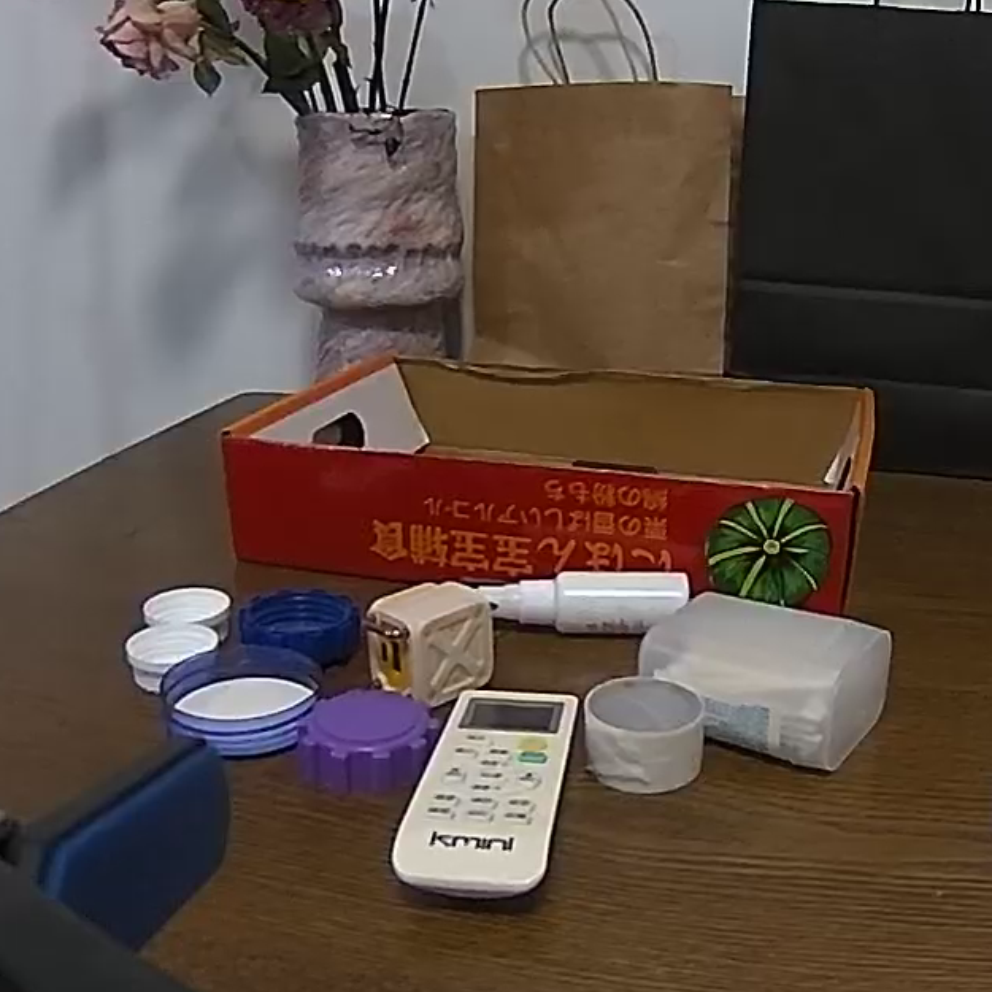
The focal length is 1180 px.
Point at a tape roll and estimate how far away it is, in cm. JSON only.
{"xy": [645, 724], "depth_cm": 43.3}
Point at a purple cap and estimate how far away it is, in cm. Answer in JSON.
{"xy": [362, 738], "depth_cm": 41.5}
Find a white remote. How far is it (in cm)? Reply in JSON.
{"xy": [476, 824], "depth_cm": 35.8}
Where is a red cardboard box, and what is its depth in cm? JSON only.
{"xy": [469, 473], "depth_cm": 57.3}
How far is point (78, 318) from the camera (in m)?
1.070
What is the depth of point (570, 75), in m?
0.918
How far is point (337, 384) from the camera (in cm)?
73.2
